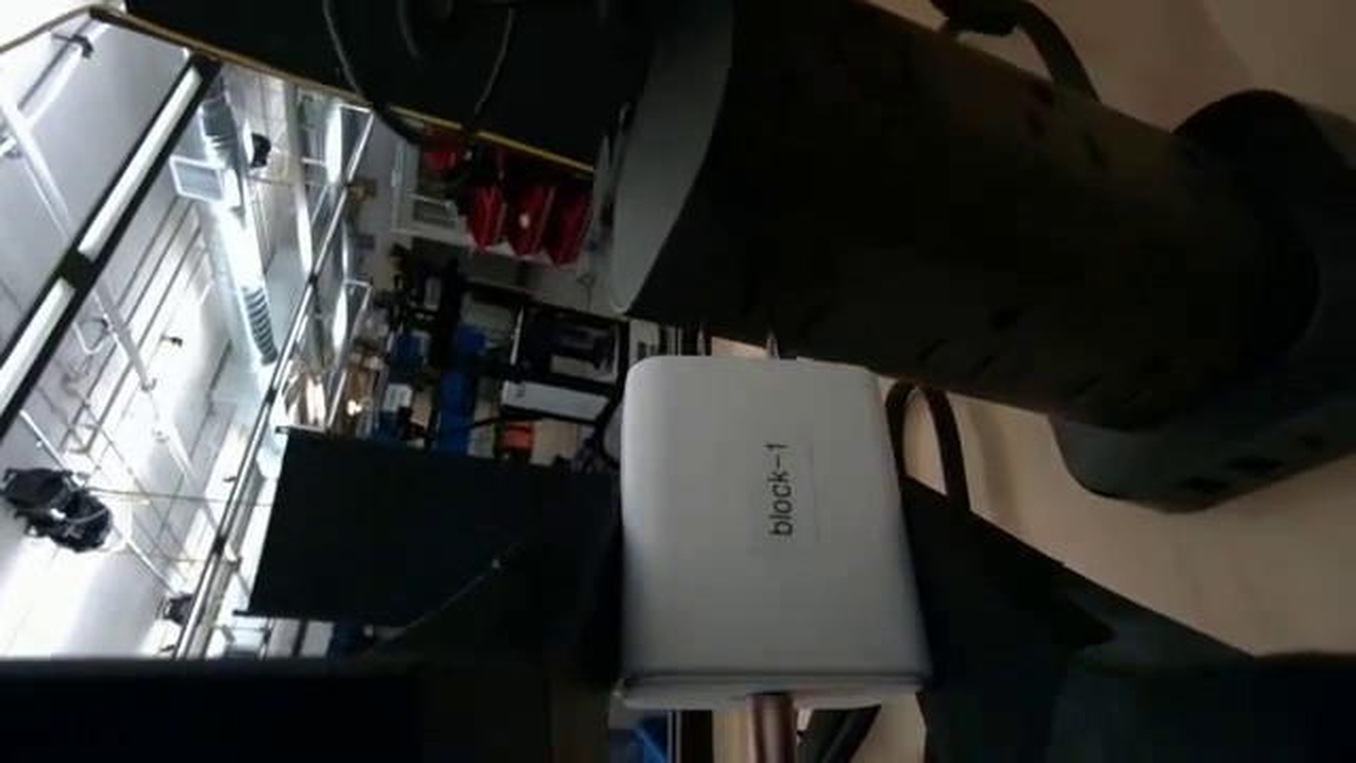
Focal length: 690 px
Input: How wide should I open the fingers to get around the white charger block? Tell me briefly.
Output: The white charger block is roughly 3.5 centimetres across.
Input: Identify the one closer to the camera: the white charger block or the black cylinder. Use a full sentence.
Output: The white charger block and the black cylinder differ in depth, and the closer of them is the white charger block.
